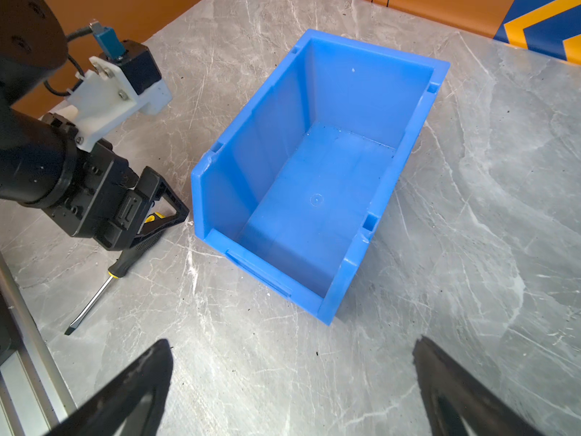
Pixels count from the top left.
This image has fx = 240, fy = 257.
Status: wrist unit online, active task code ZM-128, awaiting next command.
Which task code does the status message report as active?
The active task code is ZM-128.

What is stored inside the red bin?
The bin is blue, and it's empty.

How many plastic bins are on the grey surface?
One bin

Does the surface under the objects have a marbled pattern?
Yes, it does.

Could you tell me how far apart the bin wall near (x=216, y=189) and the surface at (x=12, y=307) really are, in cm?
Approx. 31.2 cm

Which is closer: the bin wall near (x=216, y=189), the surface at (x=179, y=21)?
The bin wall near (x=216, y=189)

